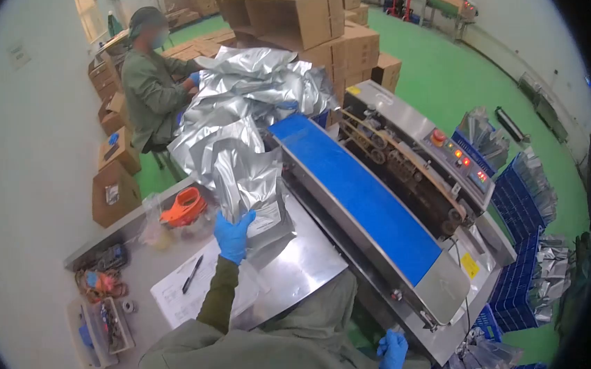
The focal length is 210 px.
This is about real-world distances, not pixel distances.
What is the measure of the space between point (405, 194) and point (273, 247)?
18.03 inches

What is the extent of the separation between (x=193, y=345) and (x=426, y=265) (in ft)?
1.704

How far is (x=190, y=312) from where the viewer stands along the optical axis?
499mm

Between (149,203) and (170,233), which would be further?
(170,233)

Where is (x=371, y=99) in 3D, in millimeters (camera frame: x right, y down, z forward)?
(232, -252, 578)

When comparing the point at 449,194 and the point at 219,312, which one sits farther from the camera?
the point at 449,194

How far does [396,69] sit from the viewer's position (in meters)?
1.435

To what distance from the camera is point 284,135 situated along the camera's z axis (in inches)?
25.94

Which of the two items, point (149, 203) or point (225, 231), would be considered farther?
point (149, 203)

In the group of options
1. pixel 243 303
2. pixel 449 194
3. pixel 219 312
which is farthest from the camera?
pixel 243 303

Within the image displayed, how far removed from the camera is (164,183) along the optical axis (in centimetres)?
140.4

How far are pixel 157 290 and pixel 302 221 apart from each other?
1.773 feet

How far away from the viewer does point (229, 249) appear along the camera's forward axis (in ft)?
1.458

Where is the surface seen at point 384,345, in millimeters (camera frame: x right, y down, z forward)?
(219, 378, 367)

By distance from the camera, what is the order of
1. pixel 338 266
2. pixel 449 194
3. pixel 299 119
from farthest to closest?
1. pixel 299 119
2. pixel 338 266
3. pixel 449 194

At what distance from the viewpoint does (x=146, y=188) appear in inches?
55.10

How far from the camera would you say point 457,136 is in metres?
1.204

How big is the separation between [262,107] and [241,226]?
490 millimetres

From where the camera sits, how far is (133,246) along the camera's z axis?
2.010 feet

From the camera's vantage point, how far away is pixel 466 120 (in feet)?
3.521

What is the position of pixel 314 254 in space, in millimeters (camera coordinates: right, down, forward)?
(59, 208, 615)

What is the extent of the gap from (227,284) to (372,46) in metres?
1.460

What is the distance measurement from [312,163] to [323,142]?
83mm
